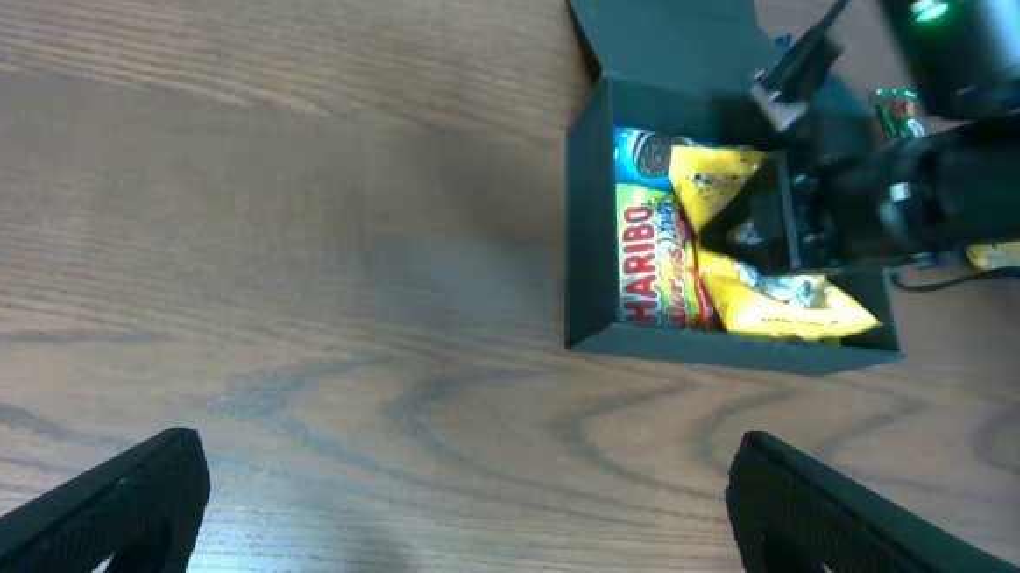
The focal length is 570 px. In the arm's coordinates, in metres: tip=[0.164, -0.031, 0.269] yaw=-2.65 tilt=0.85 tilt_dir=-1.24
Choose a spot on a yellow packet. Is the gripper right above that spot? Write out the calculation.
Yellow packet: at (787, 307)
Where the gripper would land: (376, 479)
Error right in the image ≈ 0.253 m
Error up in the image ≈ 0.105 m
Image right, in the arm's axes = (cos(yaw), sin(yaw)) = (cos(-2.65), sin(-2.65)) = (-0.882, -0.472)
Image up, in the arm's axes = (-sin(yaw), cos(yaw)) = (0.472, -0.882)
Move = error right · image right + error up · image up = 0.253 · (-0.882, -0.472) + 0.105 · (0.472, -0.882) = (-0.174, -0.212) m
New position = tip + move = (0.164, -0.031) + (-0.174, -0.212) = (-0.010, -0.243) m
Length of the move = √((-0.174)² + (-0.212)²) = 0.274 m
Lined up (within 0.02 m)? 0.274 ≥ 0.02, so no
